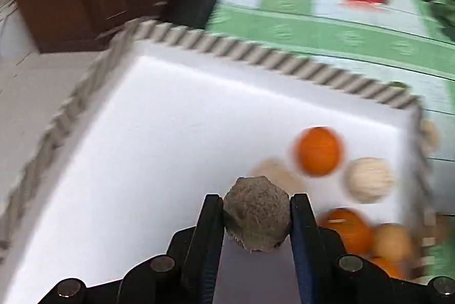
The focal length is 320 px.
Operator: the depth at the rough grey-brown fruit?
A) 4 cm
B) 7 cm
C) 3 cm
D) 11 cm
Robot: D
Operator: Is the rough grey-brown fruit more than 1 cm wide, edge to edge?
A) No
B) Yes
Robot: B
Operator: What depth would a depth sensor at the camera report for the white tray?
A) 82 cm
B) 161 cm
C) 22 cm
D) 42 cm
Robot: C
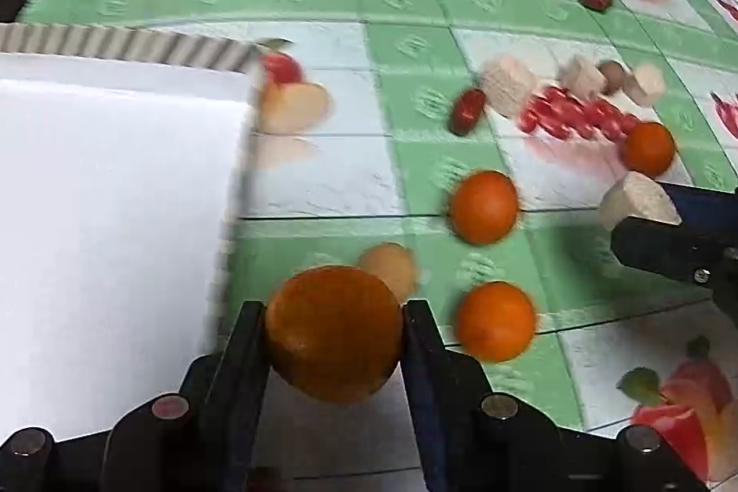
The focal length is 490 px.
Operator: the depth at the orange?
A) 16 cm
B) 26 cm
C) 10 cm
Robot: C
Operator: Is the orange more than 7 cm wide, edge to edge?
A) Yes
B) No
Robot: B
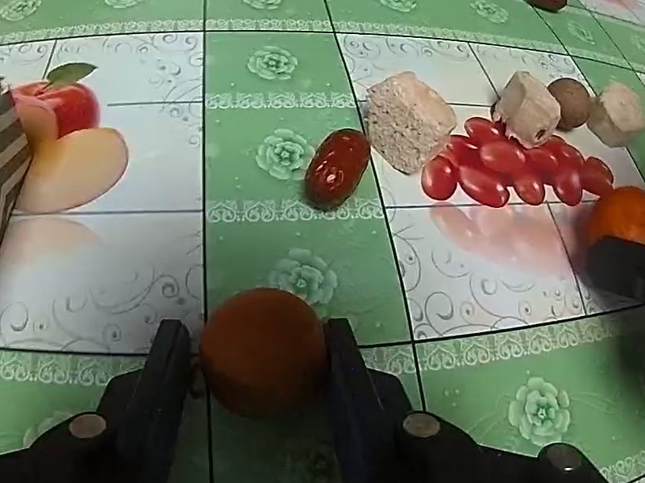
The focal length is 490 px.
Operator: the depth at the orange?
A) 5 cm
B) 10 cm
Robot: B
